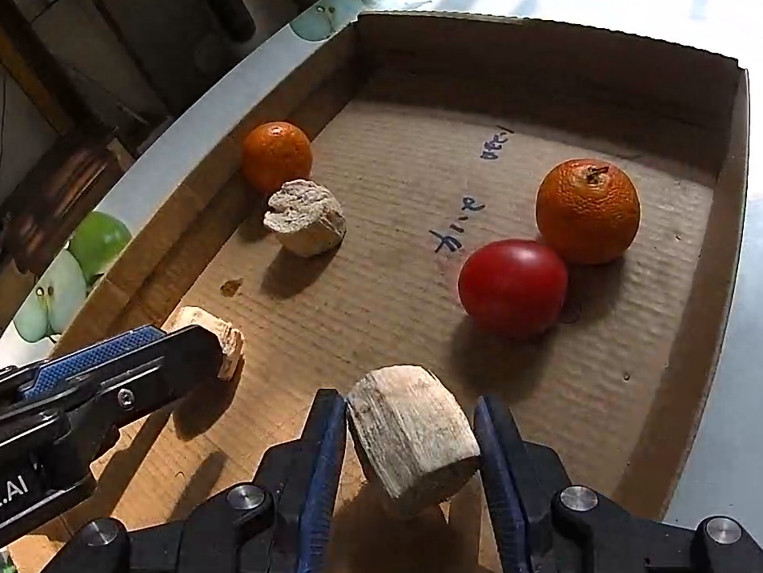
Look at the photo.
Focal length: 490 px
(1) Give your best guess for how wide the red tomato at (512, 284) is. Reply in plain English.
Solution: Edge to edge, the red tomato at (512, 284) spans 3.2 centimetres.
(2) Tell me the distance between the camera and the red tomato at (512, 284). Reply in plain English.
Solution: The estimated depth of the red tomato at (512, 284) from the camera is 13.4 centimetres.
